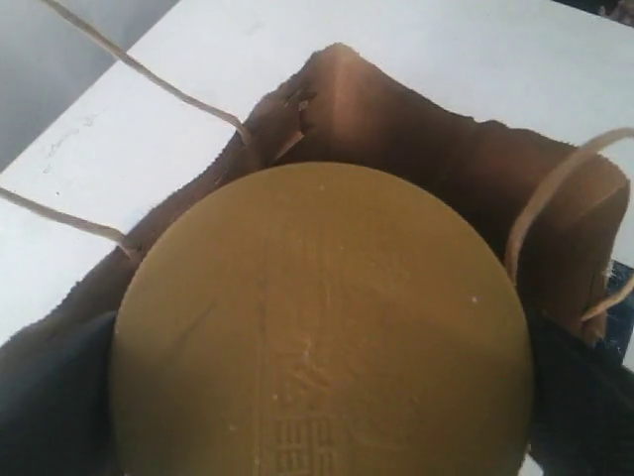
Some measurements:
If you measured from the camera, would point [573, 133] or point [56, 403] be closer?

The nearer to the camera, of point [573, 133] and point [56, 403], is point [56, 403].

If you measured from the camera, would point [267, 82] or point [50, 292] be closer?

The nearer to the camera, of point [267, 82] and point [50, 292], is point [50, 292].

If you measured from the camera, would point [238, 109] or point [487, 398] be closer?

The nearer to the camera, of point [238, 109] and point [487, 398], is point [487, 398].

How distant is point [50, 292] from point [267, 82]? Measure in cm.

The 3D distance between point [267, 82] and point [50, 292] comes to 32.7 centimetres.

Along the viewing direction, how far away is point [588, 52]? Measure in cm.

The depth of point [588, 52] is 60.0 centimetres.

